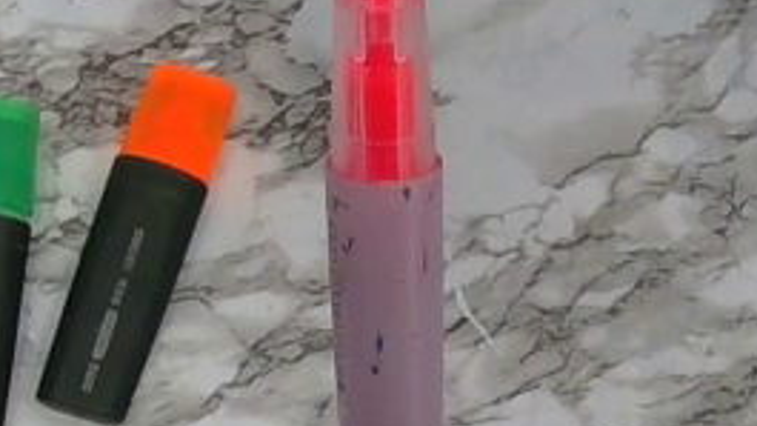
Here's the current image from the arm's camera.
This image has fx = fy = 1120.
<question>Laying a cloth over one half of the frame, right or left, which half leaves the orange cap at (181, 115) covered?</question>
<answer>Left.</answer>
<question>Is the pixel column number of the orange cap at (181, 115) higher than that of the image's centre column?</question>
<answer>No.</answer>
